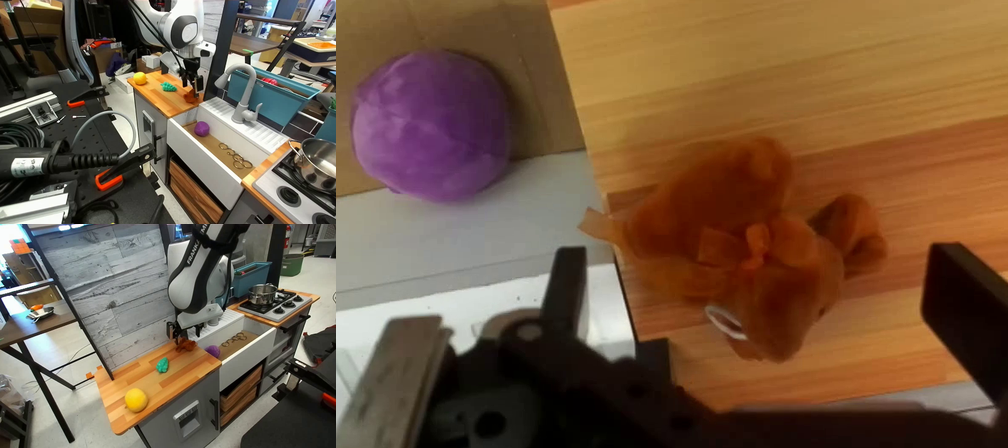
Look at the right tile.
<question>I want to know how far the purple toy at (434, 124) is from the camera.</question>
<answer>0.247 m.</answer>
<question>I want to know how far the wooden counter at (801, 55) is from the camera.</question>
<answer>0.184 m.</answer>
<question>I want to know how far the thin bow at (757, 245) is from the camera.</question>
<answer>0.177 m.</answer>
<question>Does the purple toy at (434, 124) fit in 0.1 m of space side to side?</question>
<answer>Yes.</answer>
